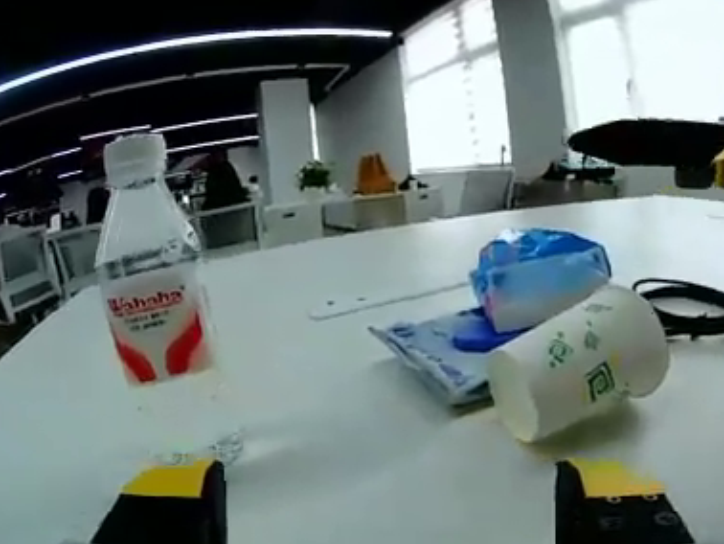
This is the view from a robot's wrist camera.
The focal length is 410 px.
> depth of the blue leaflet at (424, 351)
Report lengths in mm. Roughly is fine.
I'd estimate 275 millimeters.
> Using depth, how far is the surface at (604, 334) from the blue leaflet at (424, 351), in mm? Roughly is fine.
Straight line: 128 millimeters.
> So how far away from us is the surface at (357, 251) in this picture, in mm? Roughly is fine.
About 820 millimeters.
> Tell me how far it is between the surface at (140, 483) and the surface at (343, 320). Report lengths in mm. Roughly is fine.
Roughly 343 millimeters.
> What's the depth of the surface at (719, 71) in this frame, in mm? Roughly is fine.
Somewhere near 1366 millimeters.
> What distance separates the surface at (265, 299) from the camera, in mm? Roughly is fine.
That's 546 millimeters.
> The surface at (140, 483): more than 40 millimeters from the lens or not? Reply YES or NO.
YES.
